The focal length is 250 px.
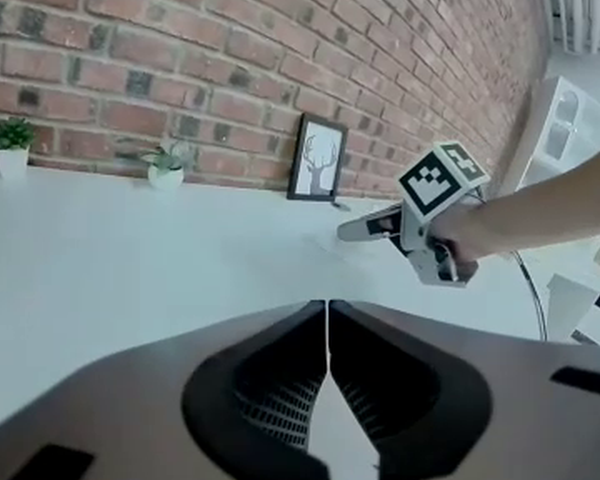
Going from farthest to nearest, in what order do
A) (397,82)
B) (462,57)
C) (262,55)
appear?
(462,57) → (397,82) → (262,55)

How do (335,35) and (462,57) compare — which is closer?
(335,35)

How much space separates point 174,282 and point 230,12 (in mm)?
435

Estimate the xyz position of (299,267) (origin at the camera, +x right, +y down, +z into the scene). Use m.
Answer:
(-0.001, 0.041, 0.378)

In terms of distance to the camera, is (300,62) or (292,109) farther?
(292,109)

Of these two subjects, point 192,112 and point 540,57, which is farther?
point 540,57

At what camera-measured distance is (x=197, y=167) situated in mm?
473

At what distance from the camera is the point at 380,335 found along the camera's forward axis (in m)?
0.082

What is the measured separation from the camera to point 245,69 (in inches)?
15.68

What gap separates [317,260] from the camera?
1.340 ft

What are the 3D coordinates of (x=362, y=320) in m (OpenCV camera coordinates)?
(0.023, 0.031, 0.093)

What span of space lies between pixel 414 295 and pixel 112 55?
626mm

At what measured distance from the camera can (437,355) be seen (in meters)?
0.067

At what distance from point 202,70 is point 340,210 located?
1.457ft

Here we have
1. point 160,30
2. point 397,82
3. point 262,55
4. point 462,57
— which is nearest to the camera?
point 160,30

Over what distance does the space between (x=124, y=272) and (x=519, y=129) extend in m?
2.625

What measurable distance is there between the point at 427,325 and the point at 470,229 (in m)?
0.208

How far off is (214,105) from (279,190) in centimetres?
25.6

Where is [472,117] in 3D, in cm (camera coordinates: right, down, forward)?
(85.6, -57.5, 97.6)

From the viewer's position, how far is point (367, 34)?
0.464 meters

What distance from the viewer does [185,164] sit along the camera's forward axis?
1.496ft

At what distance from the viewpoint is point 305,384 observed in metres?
0.102

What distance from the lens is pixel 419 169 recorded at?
24.3 cm
